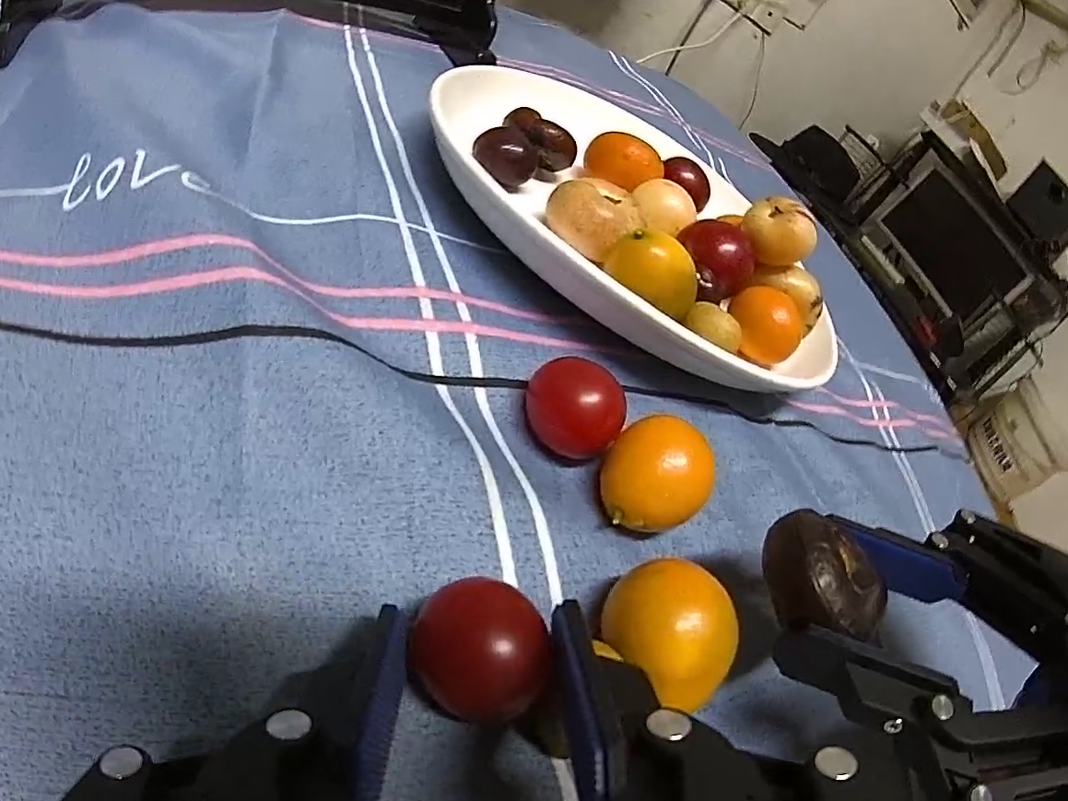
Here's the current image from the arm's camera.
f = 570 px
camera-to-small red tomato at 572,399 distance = 0.165 metres
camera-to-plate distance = 0.249 metres
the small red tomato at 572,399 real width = 0.031 metres
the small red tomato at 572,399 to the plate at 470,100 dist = 0.195 metres
